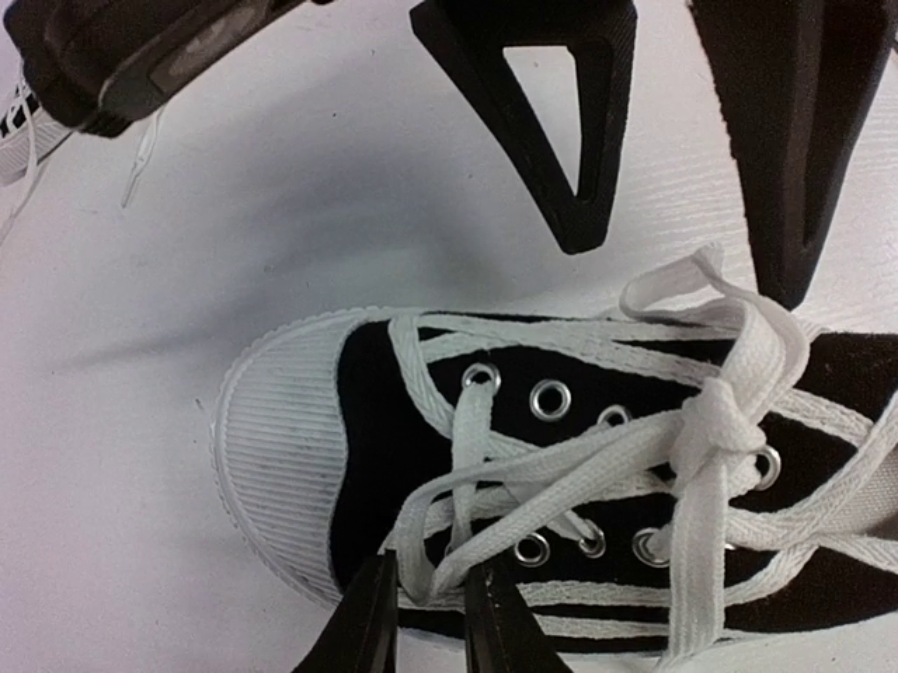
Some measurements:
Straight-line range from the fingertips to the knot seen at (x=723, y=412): 7cm.
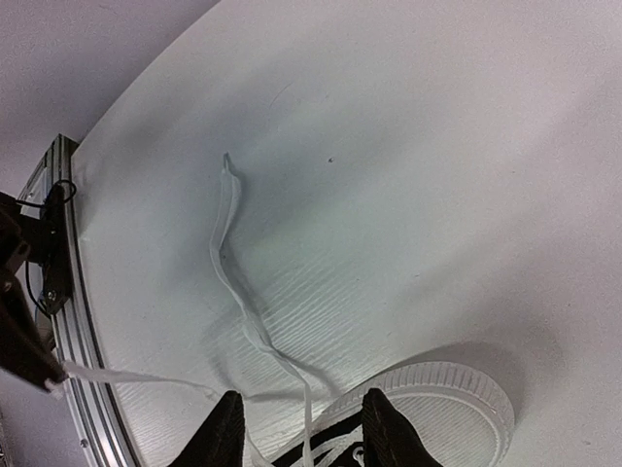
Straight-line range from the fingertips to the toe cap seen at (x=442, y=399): 10cm.
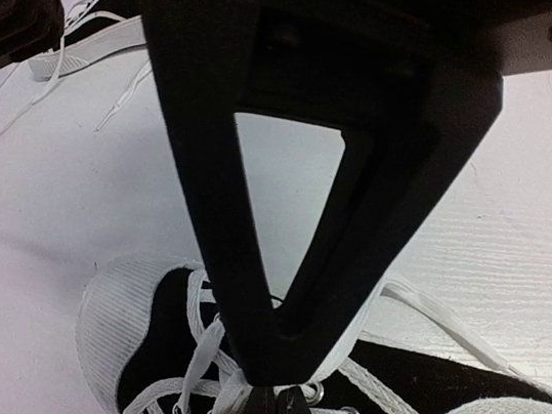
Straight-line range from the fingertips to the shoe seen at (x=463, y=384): 5cm.
